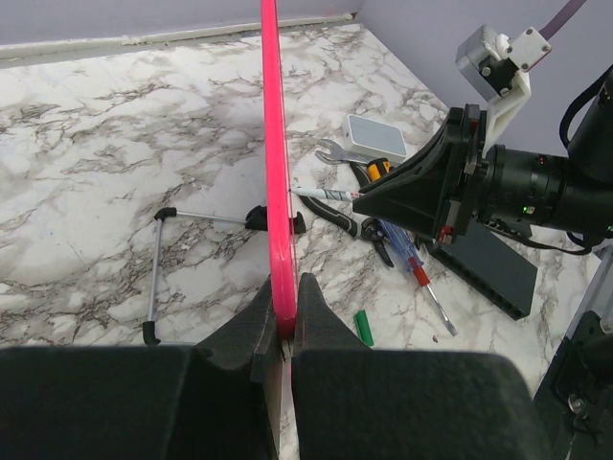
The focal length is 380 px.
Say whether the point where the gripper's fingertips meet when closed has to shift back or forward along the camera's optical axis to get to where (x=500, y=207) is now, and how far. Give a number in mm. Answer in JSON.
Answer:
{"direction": "forward", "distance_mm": 138}

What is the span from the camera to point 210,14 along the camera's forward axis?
0.62 metres

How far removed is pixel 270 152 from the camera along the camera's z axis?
0.11 metres

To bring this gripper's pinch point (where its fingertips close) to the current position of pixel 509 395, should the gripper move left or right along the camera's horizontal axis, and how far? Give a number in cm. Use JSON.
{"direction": "right", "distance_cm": 2.4}

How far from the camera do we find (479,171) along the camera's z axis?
261 mm

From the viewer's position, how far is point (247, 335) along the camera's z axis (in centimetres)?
8.6

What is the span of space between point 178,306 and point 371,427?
1.216ft

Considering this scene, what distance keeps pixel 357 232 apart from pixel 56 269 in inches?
13.29

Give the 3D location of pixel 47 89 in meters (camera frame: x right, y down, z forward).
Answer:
(-0.314, -0.174, 0.444)

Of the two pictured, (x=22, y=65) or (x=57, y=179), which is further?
(x=22, y=65)

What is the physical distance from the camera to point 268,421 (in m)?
0.08

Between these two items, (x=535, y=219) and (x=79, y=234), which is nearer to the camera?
(x=535, y=219)

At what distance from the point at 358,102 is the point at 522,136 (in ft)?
1.15

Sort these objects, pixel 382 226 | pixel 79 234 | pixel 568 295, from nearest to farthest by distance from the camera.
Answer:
pixel 79 234
pixel 382 226
pixel 568 295

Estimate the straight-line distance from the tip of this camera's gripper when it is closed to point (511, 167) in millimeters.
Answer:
216

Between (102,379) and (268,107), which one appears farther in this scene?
(268,107)

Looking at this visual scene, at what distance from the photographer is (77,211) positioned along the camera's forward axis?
382mm

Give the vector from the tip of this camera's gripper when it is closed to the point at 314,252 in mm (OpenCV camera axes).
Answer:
(13, 3, 319)

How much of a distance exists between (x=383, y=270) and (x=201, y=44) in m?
0.46

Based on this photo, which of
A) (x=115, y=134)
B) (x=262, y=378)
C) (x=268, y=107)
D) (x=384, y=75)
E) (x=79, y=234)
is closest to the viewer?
(x=262, y=378)

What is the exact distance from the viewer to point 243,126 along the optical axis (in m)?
0.54

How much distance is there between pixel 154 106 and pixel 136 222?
0.18 metres

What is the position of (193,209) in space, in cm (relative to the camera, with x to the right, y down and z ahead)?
(-13.4, -2.9, 43.4)

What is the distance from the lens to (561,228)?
289mm

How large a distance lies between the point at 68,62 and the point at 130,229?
0.26 metres

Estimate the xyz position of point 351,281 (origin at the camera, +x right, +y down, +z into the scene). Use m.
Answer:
(0.052, 0.058, 0.466)

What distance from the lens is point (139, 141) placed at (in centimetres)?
45.4
